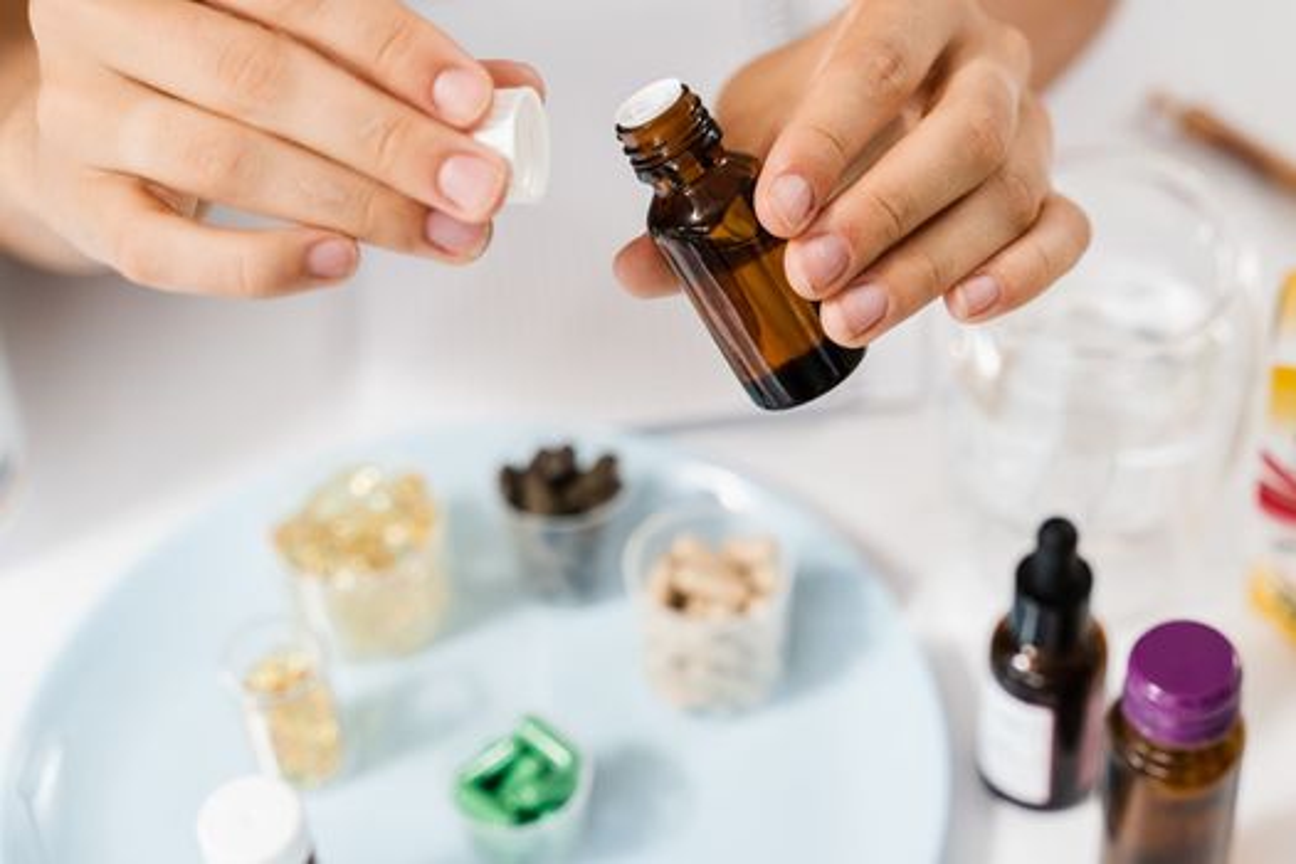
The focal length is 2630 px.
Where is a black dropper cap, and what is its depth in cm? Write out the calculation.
Pixel: (1052, 591)
Edge pixels: (1045, 645), (1062, 519)
Apparent size = √((1062 - 1045)² + (645 - 519)²) = 127 px
Physical size ≈ 3.0 cm
Distance = focal length · physical size / apparent size = 2630 · 3.0 / 127 = 62.1 cm
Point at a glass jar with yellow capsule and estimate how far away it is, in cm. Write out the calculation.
Pixel: (369, 564)
Edge pixels: (351, 470), (388, 655)
Apparent size = √((388 - 351)² + (655 - 470)²) = 189 px
Physical size ≈ 5.1 cm
Distance = focal length · physical size / apparent size = 2630 · 5.1 / 189 = 71.0 cm
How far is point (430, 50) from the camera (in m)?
0.560
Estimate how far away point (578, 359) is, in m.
0.773
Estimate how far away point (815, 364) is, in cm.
57.0
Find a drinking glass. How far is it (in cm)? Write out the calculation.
Pixel: (1117, 364)
Edge pixels: (1023, 536), (1196, 176)
Apparent size = √((1196 - 1023)² + (536 - 176)²) = 399 px
Physical size ≈ 10.8 cm
Distance = focal length · physical size / apparent size = 2630 · 10.8 / 399 = 71.2 cm
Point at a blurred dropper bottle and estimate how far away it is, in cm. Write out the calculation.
Pixel: (1045, 682)
Edge pixels: (1035, 808), (1060, 519)
Apparent size = √((1060 - 1035)² + (808 - 519)²) = 290 px
Physical size ≈ 7.0 cm
Distance = focal length · physical size / apparent size = 2630 · 7.0 / 290 = 63.5 cm
